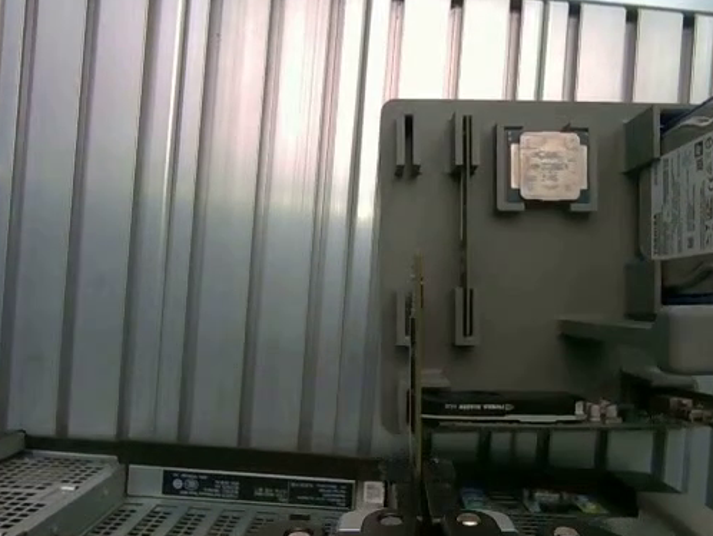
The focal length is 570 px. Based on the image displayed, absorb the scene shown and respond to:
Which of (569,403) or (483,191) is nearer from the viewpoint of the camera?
(569,403)

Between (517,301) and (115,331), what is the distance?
0.261m

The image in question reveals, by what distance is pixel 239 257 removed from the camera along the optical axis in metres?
0.374

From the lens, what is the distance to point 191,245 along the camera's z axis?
37.5 cm

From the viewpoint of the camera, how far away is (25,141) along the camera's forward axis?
1.257 ft

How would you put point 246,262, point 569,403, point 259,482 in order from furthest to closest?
point 246,262 > point 259,482 > point 569,403

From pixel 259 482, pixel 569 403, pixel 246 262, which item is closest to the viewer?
pixel 569 403

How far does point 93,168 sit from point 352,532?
34.3 centimetres

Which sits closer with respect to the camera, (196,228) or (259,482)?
(259,482)

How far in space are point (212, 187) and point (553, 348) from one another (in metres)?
0.245

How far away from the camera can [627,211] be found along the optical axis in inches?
14.21

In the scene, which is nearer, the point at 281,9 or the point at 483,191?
the point at 483,191

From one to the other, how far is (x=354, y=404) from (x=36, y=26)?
324 millimetres

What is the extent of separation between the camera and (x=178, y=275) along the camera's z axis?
0.374 metres

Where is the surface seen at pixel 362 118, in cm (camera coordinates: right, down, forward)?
(0.5, -9.8, 37.9)

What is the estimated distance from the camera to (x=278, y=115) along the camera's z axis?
0.381m

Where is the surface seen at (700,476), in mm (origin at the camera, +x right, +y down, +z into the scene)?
(234, 142, 359)

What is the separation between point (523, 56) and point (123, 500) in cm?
38.1

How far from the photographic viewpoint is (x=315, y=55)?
1.259 feet

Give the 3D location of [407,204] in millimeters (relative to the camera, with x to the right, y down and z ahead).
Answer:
(33, -41, 366)

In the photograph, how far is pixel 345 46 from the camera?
38.4cm

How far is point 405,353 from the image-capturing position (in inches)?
13.97

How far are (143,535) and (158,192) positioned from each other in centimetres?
20.8
